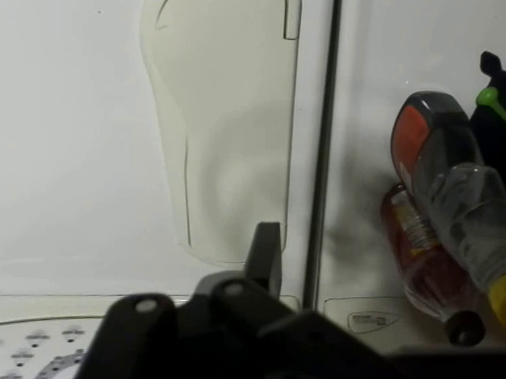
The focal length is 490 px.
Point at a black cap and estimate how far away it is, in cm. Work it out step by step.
Pixel: (463, 326)
Edge pixels: (448, 337), (482, 320)
Size in the image = √((482 − 448)² + (337 − 320)²) = 38 px
Physical size ≈ 3.1 cm
Depth = focal length × physical size / size in the image = 490 × 3.1 / 38 = 40.0 cm
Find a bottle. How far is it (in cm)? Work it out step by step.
Pixel: (454, 185)
Edge pixels: (435, 230), (505, 191)
Size in the image = √((505 − 435)² + (230 − 191)²) = 80 px
Physical size ≈ 6.3 cm
Depth = focal length × physical size / size in the image = 490 × 6.3 / 80 = 38.6 cm
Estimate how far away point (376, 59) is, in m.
0.47
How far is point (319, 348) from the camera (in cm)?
8.8
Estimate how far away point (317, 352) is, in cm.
8.7
